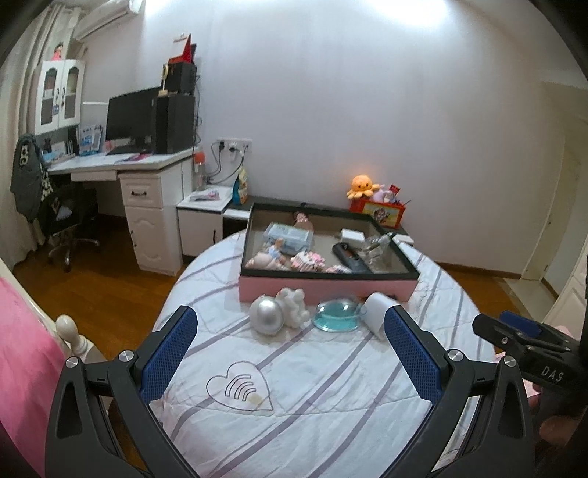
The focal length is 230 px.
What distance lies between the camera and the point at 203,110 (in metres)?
1.283

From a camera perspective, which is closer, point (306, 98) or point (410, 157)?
point (306, 98)

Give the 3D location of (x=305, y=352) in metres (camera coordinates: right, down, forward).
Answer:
(0.021, 0.131, 0.247)

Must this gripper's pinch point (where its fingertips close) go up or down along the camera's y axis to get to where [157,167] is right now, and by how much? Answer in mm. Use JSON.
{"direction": "up", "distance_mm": 414}

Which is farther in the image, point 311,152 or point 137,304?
point 311,152

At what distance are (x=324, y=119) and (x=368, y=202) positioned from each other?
0.607m

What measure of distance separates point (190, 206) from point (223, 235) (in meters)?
0.264

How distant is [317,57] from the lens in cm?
108.5

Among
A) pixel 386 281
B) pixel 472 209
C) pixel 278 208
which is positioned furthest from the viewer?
pixel 472 209

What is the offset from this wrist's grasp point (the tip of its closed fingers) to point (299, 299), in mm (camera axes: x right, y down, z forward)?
(14, 35, 140)

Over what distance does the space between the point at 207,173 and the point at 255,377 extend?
153.1cm

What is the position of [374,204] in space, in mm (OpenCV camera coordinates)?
(537, -233, 1335)

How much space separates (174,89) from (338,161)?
1.152m

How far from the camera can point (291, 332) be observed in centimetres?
27.1

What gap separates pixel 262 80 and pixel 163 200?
0.964 m

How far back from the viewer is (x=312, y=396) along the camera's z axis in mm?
196

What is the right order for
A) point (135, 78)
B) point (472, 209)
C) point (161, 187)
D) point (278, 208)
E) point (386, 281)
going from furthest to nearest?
point (472, 209), point (135, 78), point (161, 187), point (278, 208), point (386, 281)

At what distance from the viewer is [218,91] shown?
1.219m

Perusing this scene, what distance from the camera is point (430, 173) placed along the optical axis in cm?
139.7

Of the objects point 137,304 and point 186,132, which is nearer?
point 137,304

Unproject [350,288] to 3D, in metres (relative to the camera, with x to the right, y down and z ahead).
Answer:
(0.089, 0.067, 0.312)

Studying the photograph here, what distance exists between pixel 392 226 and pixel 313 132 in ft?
2.644

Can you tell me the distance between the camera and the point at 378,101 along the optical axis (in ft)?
3.933

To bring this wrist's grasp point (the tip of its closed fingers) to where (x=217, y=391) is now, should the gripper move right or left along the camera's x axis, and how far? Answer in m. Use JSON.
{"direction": "left", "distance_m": 0.072}

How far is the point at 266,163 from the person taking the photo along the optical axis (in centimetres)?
146.3

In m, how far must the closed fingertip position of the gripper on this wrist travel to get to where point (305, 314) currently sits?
0.151

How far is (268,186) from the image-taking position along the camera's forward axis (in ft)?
5.051
